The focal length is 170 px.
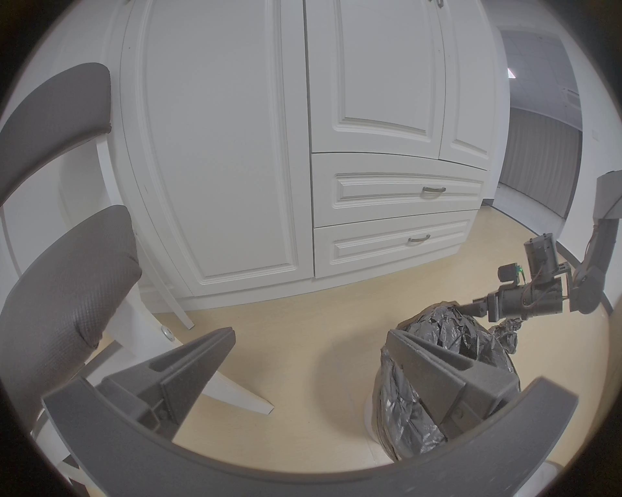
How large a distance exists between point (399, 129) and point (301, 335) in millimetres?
615

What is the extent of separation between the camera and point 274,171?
1.095ft

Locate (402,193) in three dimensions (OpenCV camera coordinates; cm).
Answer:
(26.4, -16.1, 42.7)

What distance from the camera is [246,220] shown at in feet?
1.248

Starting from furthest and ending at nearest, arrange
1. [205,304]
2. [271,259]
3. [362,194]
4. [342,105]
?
[205,304]
[271,259]
[362,194]
[342,105]

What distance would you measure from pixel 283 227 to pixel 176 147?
304mm

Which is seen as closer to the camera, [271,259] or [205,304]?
[271,259]

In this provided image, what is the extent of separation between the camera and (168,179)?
27.9 centimetres

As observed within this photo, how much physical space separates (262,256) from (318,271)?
180 millimetres

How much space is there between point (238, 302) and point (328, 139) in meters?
0.555

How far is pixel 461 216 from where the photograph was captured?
553 mm

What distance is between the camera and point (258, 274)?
48.2 centimetres

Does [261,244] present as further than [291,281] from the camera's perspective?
No

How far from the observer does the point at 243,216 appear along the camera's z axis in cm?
37.3

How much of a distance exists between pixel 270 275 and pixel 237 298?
0.526 feet

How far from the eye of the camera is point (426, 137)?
347 mm

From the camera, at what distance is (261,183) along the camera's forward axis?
1.121 feet

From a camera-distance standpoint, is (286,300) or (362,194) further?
(286,300)

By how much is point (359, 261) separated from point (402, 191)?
0.256 meters

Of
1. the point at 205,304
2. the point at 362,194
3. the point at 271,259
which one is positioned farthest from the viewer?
the point at 205,304

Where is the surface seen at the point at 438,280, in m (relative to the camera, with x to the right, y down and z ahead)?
(0.539, 0.131, 0.586)

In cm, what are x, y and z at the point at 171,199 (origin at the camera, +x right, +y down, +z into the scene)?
(-31.2, -11.2, 30.4)

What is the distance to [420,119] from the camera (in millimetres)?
316
